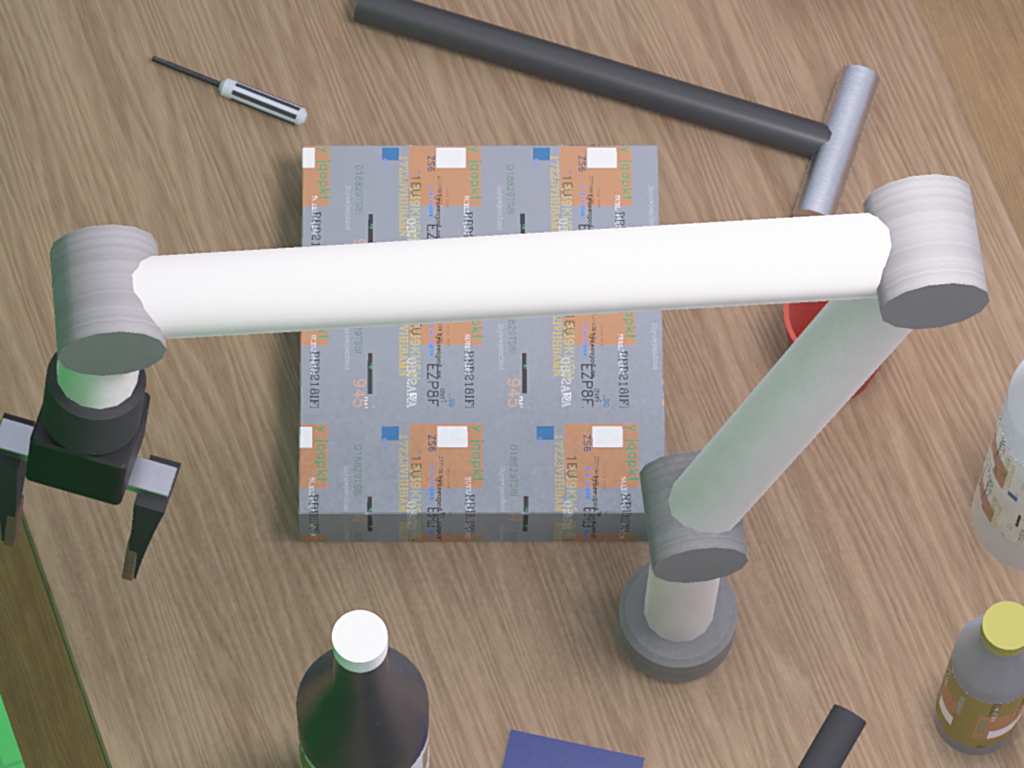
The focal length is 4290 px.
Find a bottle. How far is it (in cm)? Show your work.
Location: (362, 702)
Opposite edges: (299, 689), (426, 689)
Size in pixels = 426 - 299 = 127 px
Actual size ~ 7.2 cm
Depth = focal length * actual size / size in pixels = 4290 * 7.2 / 127 = 243.2 cm
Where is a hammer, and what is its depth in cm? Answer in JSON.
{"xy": [657, 92], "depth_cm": 278.7}
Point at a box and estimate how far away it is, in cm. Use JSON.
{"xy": [478, 389], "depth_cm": 267.4}
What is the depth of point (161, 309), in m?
2.205
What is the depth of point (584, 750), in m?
2.633
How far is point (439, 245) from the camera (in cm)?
219.8
